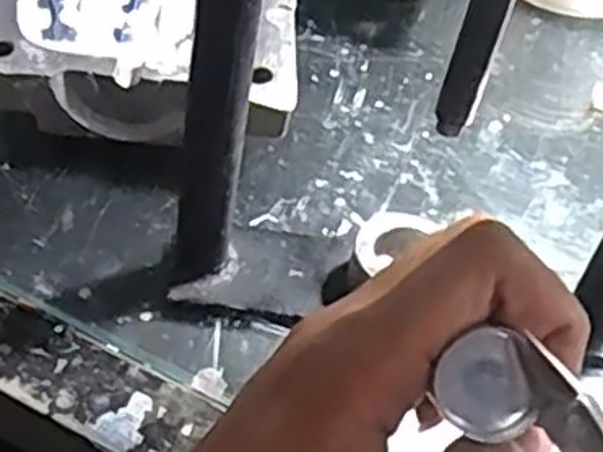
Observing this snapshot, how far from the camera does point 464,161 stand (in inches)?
15.39

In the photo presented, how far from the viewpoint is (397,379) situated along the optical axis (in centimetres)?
20.3

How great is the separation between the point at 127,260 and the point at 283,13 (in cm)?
12.7

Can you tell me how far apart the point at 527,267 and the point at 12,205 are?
0.207m

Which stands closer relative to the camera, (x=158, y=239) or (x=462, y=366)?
(x=462, y=366)

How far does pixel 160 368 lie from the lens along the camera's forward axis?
303 millimetres

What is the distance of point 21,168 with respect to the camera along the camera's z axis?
0.353m

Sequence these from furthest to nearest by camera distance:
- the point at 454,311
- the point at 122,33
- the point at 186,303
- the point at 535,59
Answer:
the point at 535,59
the point at 122,33
the point at 186,303
the point at 454,311

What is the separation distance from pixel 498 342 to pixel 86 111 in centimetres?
20.0

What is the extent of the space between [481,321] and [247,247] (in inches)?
5.57

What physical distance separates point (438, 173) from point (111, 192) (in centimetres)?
13.5

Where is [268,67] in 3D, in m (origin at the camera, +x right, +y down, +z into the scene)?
(-0.013, -0.061, 0.351)

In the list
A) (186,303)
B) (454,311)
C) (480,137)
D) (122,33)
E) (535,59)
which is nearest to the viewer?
(454,311)

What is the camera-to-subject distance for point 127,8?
36.9 centimetres

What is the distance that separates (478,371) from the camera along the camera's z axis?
0.680ft

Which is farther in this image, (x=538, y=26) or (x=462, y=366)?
(x=538, y=26)

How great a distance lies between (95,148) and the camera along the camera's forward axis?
364 mm

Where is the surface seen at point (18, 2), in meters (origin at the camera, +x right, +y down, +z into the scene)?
(-0.112, -0.089, 0.358)

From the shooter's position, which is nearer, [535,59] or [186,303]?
[186,303]

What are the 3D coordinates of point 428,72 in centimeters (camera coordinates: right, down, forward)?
(5.9, -7.1, 43.1)

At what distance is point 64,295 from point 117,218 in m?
0.038

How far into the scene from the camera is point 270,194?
14.23 inches

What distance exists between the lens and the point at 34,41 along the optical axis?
1.142 feet
